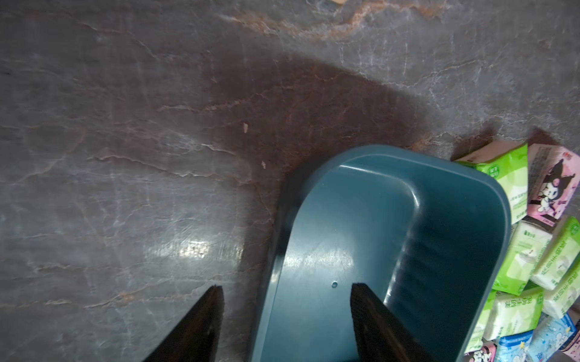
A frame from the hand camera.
closer one (pixel [446, 335], pixel [76, 183]):
Pixel [76, 183].
pixel [400, 90] depth value:
6.7 inches.
depth of pixel [313, 104]:
6.2 inches.
estimated depth of pixel [479, 55]:
7.1 inches.
pixel [76, 183]–pixel [446, 335] distance:
11.7 inches.
estimated 3D distance, pixel [313, 104] to pixel [479, 55]:
6.3 inches.
pixel [458, 341] z distance from camera:
6.3 inches.
